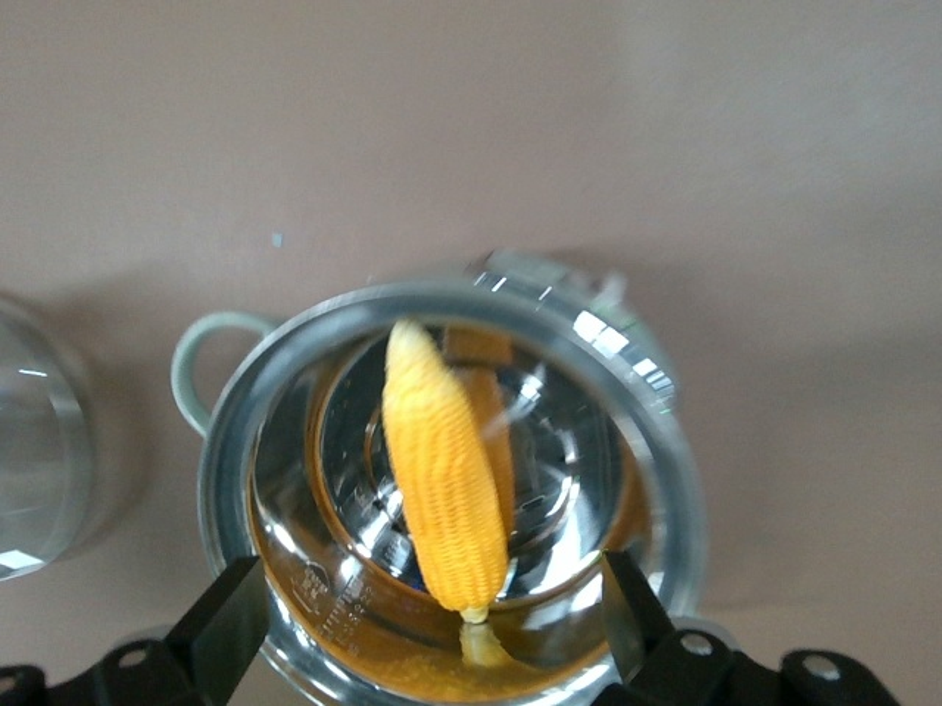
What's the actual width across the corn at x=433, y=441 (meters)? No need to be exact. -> around 0.04 metres
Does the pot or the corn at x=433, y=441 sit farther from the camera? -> the pot
